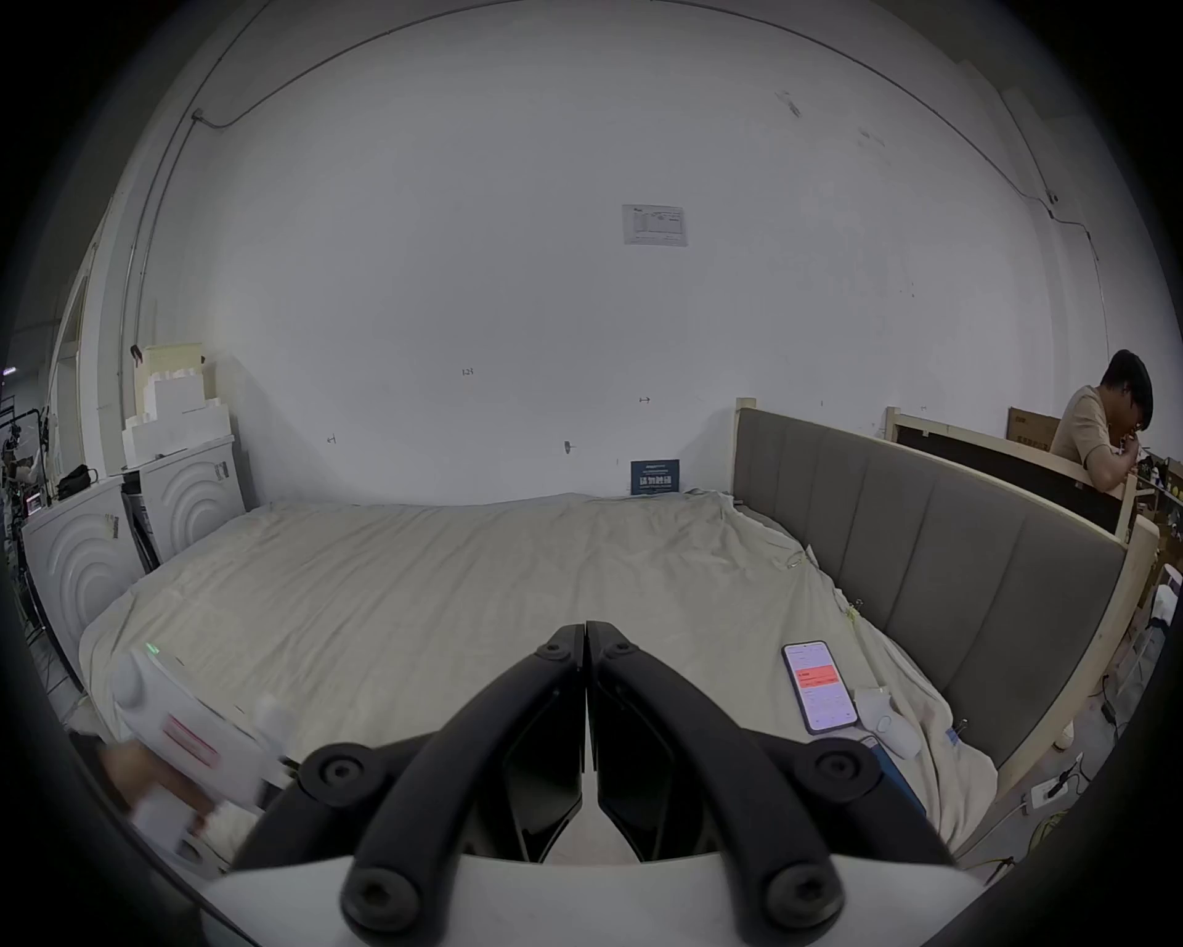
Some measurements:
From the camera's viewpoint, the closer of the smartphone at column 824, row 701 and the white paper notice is the smartphone.
